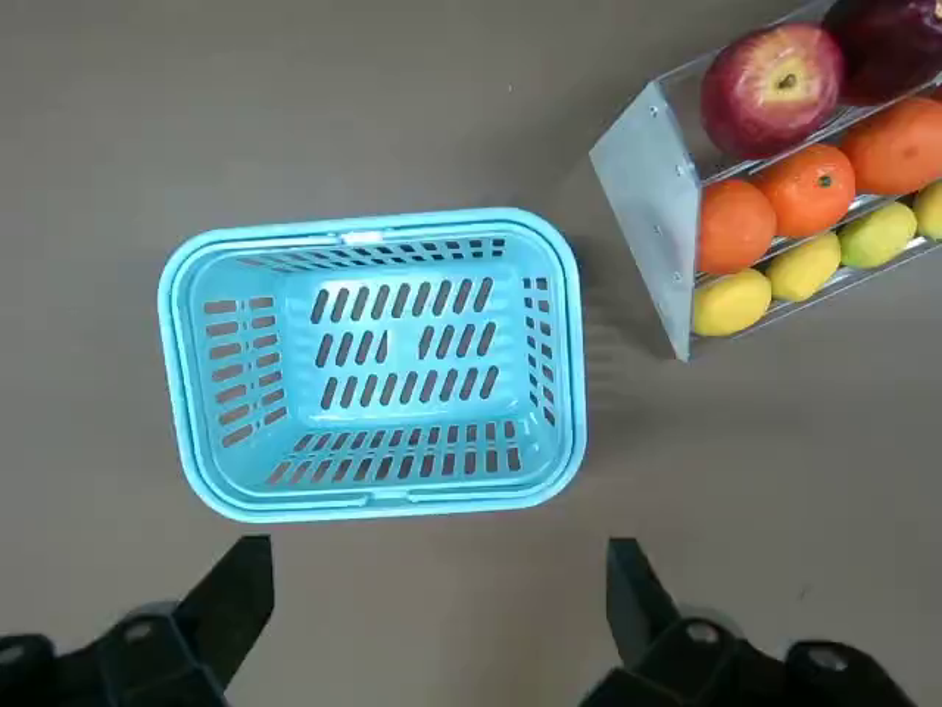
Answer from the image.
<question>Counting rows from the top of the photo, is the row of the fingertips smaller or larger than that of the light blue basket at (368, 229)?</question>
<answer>Larger.</answer>
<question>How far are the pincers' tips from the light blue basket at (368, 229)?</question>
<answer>0.316 m.</answer>
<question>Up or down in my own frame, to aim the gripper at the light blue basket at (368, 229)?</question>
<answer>Up.</answer>
